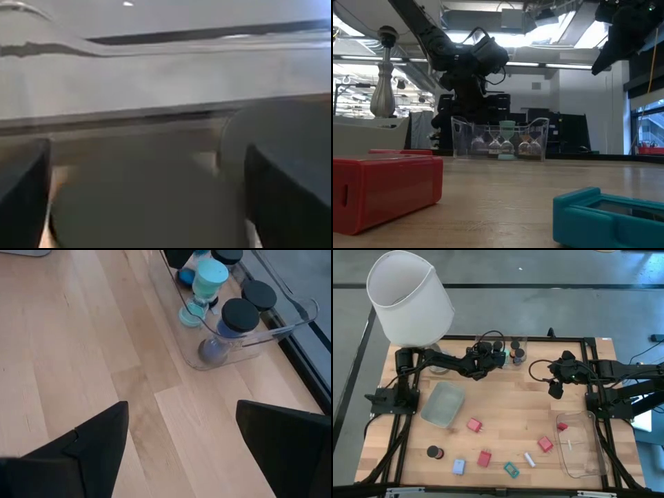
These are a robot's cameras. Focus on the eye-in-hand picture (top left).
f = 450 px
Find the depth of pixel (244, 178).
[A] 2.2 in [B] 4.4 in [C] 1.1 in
B
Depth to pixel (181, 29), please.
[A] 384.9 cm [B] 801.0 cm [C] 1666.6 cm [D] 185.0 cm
D
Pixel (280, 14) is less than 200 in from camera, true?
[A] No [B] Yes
B
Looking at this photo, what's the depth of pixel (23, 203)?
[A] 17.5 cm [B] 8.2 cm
B
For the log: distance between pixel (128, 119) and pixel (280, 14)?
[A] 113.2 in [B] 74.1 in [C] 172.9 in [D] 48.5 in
B
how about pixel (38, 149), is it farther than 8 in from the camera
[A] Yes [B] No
B
